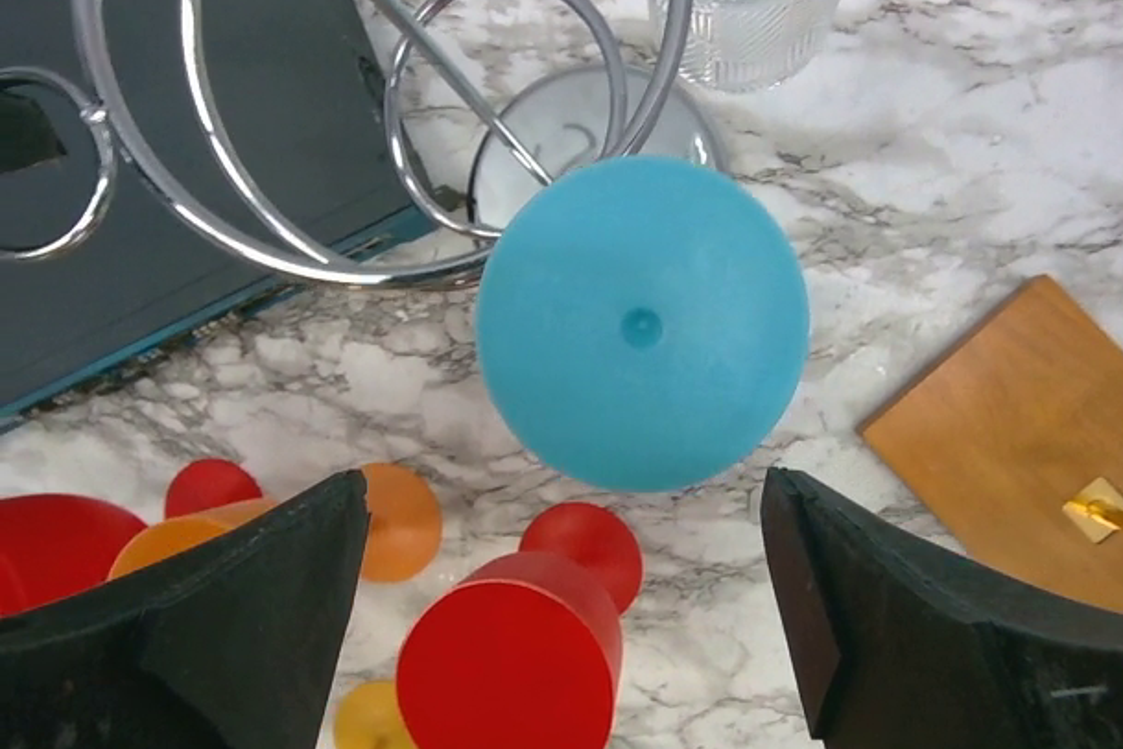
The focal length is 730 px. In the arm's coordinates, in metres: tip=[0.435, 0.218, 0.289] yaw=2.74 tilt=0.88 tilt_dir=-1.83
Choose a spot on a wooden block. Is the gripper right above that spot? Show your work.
Wooden block: pixel (1035, 408)
Where the gripper would land: (587, 476)
Gap right in the image ≈ 0.186 m
Gap up in the image ≈ 0.009 m
Image right, in the arm's axes = (cos(yaw), sin(yaw)) = (cos(2.74), sin(2.74)) = (-0.920, 0.391)
Image up, in the arm's axes = (-sin(yaw), cos(yaw)) = (-0.391, -0.920)
Move = gap right * image right + gap up * image up = 0.186 * (-0.920, 0.391) + 0.009 * (-0.391, -0.920) = (-0.175, 0.064) m
Target = tip + move = (0.435, 0.218) + (-0.175, 0.064) = (0.260, 0.282) m
Distance to move = sqrt((-0.175)^2 + 0.064^2) = 0.186 m
Lined up (within 0.02 m)? 0.186 >= 0.02, so no
